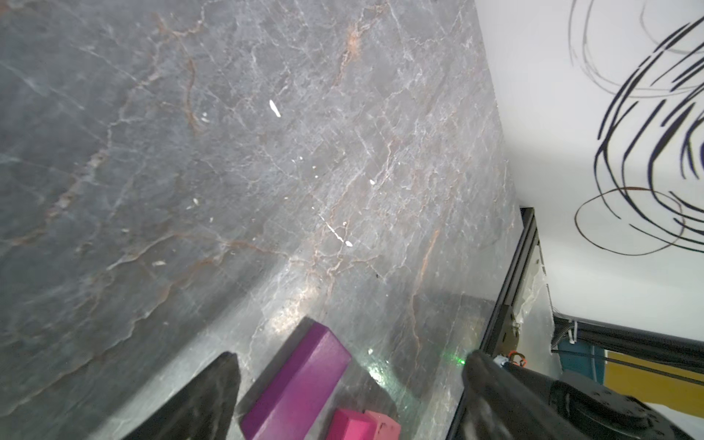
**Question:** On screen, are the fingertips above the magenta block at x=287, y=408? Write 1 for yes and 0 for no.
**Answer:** 1.

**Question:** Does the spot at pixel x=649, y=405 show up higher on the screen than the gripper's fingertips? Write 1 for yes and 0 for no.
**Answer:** 0.

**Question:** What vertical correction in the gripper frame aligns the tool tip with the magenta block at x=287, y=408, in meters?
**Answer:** Shift 0.045 m down.

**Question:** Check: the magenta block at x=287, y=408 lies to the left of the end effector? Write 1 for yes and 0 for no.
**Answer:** 1

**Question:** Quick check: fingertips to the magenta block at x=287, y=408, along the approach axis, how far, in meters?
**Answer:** I'd say 0.008 m.

